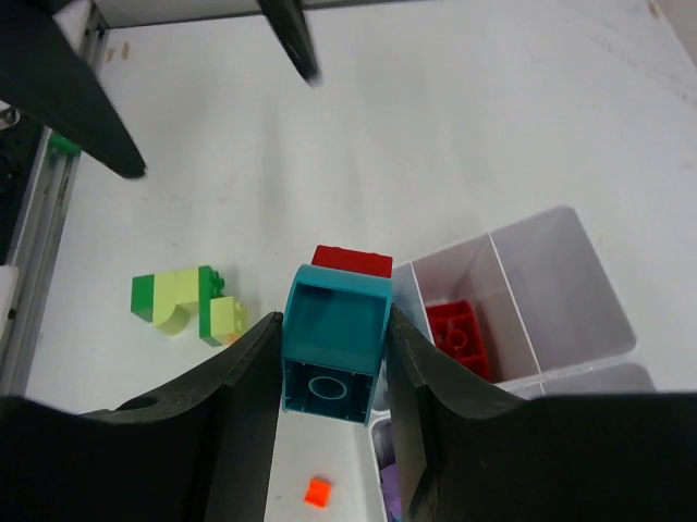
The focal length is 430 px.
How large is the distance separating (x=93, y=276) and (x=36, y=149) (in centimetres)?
18.2

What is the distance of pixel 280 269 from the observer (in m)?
0.397

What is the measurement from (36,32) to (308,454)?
0.991 feet

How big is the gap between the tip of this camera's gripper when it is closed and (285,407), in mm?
38

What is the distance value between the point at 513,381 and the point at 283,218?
0.861 feet

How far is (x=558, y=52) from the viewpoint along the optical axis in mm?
502

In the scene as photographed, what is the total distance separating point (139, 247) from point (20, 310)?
0.119 meters

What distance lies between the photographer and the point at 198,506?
6.7 centimetres

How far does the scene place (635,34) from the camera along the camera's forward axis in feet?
1.670

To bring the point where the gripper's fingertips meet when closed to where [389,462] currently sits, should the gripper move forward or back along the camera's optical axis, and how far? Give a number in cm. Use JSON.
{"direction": "forward", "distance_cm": 13.0}

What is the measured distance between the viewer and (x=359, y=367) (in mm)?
134

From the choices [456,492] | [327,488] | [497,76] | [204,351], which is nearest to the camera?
[456,492]

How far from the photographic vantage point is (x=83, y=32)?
0.547 metres

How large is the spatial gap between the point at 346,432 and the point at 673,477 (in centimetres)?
32.8

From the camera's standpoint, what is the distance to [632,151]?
0.437 metres

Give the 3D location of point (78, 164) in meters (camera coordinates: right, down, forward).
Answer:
(-0.295, -0.108, 0.462)

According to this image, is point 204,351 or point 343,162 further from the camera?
point 343,162

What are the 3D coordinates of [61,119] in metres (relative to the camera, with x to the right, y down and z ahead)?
(-0.110, -0.055, 0.161)

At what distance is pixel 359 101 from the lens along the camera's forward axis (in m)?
0.481

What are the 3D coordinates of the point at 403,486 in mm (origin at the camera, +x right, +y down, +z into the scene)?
(12, 49, 95)

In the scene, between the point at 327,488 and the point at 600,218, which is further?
the point at 600,218

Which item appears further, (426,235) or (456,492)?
(426,235)

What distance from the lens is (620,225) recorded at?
40.1 cm

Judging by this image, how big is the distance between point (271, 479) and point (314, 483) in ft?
0.109

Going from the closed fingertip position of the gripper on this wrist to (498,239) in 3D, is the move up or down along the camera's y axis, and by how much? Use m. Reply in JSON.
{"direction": "up", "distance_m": 0.035}

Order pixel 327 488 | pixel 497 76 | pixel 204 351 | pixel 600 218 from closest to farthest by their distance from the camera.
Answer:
pixel 327 488
pixel 204 351
pixel 600 218
pixel 497 76

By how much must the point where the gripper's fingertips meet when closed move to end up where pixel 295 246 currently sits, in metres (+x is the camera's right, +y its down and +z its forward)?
(-0.047, -0.036, 0.258)
